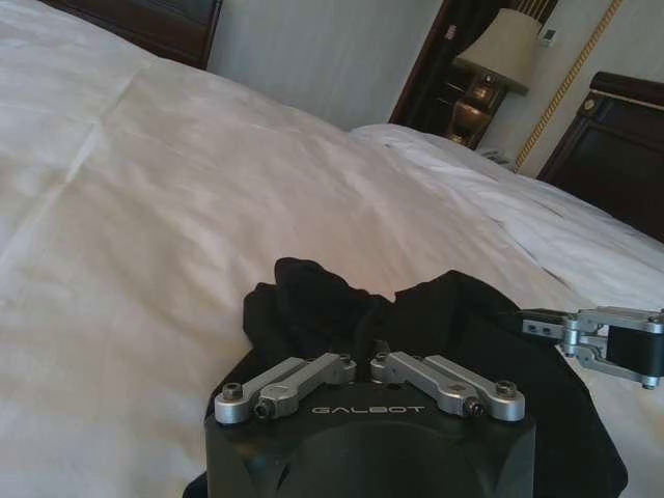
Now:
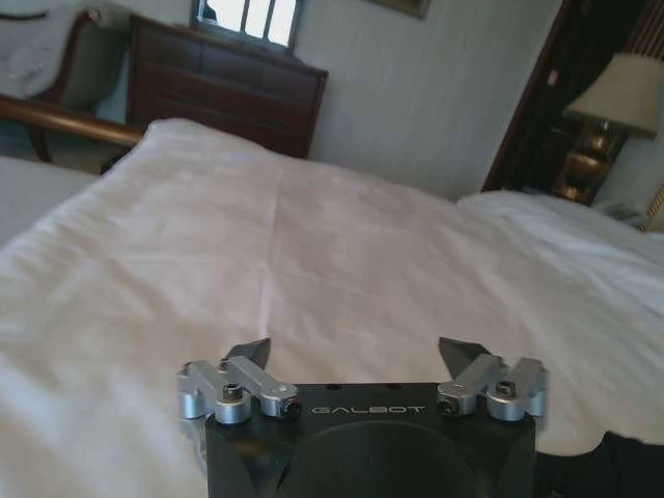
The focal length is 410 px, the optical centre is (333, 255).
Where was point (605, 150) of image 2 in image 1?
[487, 102]
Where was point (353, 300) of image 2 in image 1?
[197, 167]
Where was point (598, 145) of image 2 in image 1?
[481, 96]
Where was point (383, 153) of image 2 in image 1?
[286, 91]
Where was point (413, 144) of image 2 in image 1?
[317, 85]
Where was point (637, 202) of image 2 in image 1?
[508, 152]
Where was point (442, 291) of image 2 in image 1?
[300, 177]
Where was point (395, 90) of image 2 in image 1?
[300, 24]
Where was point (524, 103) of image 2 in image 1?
[424, 54]
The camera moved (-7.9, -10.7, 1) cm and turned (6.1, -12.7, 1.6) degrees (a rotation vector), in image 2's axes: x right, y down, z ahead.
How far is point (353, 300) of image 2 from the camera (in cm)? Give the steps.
Same point in image 1: (197, 167)
Lens distortion: small
Corrected for the turn = (197, 167) rotated by (-6.1, 12.7, -1.6) degrees = (292, 217)
Shift in y = 217 − 300 = -83 px
Pixels from centre = 217 − 255 = -38 px
Depth = (focal length × move down − pixels from centre × move ahead) / shift = (410 × (-10.7) − (-38) × 1) / (-83) = (-4387 − (-38)) / (-83) = -4349 / (-83) = 52.4 cm
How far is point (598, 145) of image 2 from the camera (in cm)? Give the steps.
Same point in image 1: (481, 96)
Lens distortion: small
Corrected for the turn = (481, 96) rotated by (-6.1, 12.7, -1.6) degrees = (582, 124)
Shift in y = 124 − 145 = -21 px
Pixels from centre = 124 − 255 = -131 px
Depth = (focal length × move down − pixels from centre × move ahead) / shift = (410 × (-10.7) − (-131) × 1) / (-21) = (-4387 − (-131)) / (-21) = -4256 / (-21) = 202.7 cm
